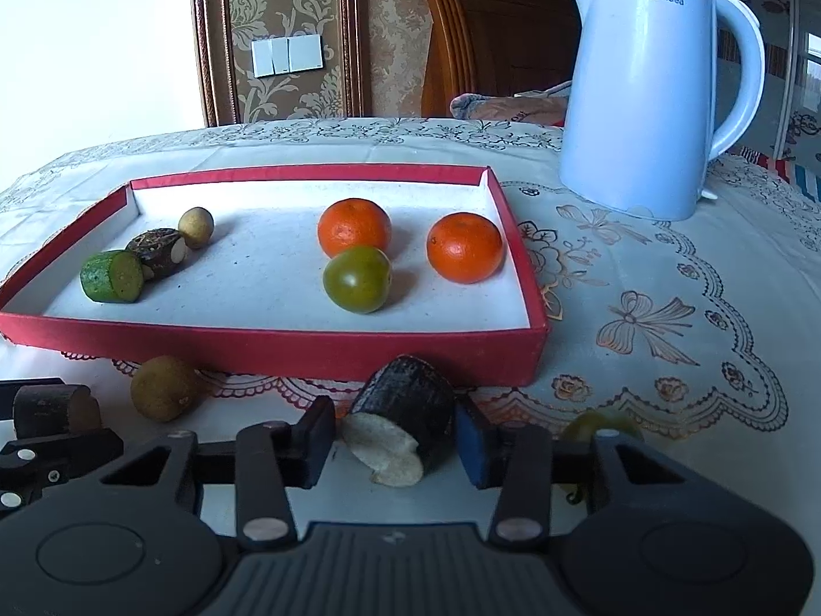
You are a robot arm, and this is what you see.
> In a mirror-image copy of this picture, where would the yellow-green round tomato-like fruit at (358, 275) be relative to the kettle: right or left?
right
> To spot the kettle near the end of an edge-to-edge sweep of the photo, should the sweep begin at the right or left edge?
left
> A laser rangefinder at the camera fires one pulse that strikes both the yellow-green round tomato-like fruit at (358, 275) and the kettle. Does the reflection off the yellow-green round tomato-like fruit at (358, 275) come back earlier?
yes
